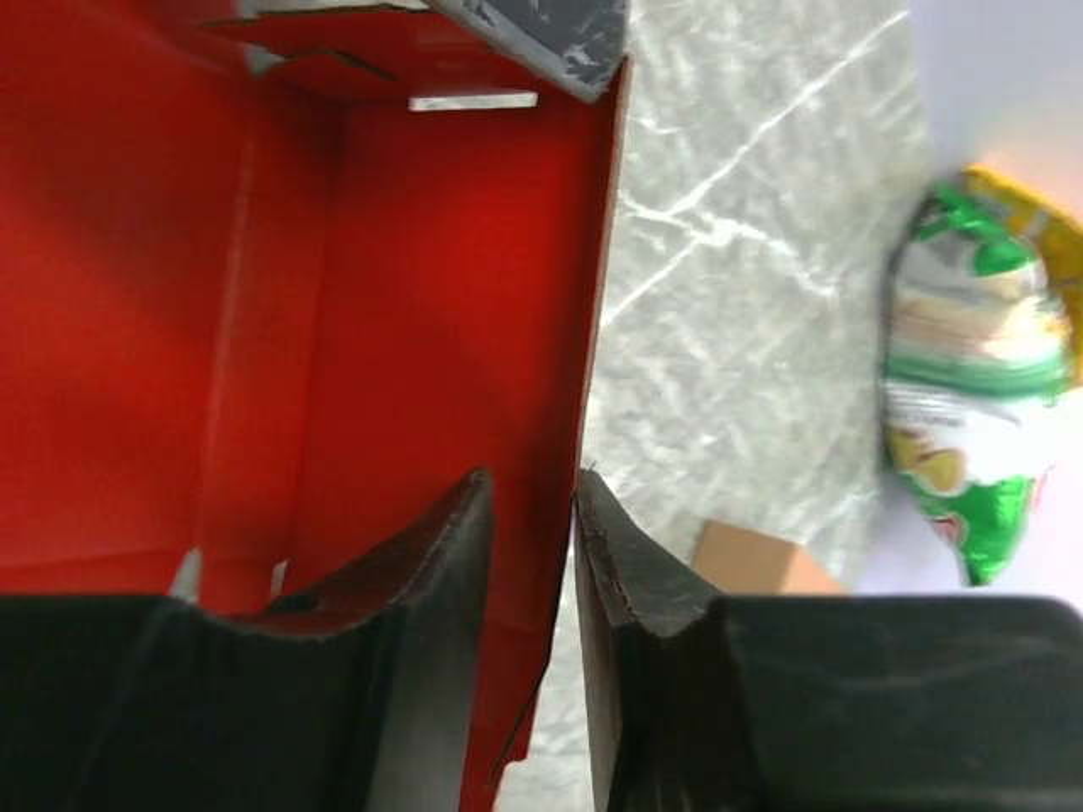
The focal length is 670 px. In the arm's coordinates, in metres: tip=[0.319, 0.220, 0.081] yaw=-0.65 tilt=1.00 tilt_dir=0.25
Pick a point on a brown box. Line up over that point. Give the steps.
Brown box: at (747, 562)
Spot straight below the gripper: (530, 484)
Error right in the image ≈ 0.184 m
Error up in the image ≈ -0.086 m
Image right, in the arm's axes = (cos(yaw), sin(yaw)) = (cos(-0.65), sin(-0.65)) = (0.796, -0.605)
Image up, in the arm's axes = (-sin(yaw), cos(yaw)) = (0.605, 0.796)
Move = error right × image right + error up × image up = 0.184 × (0.796, -0.605) + (-0.086) × (0.605, 0.796) = (0.094, -0.180) m
Target = tip + move = (0.319, 0.220) + (0.094, -0.180) = (0.413, 0.040) m
Length of the move = √(0.094² + (-0.180)²) = 0.203 m
Already lined up (within 0.02 m)? 0.203 ≥ 0.02, so no
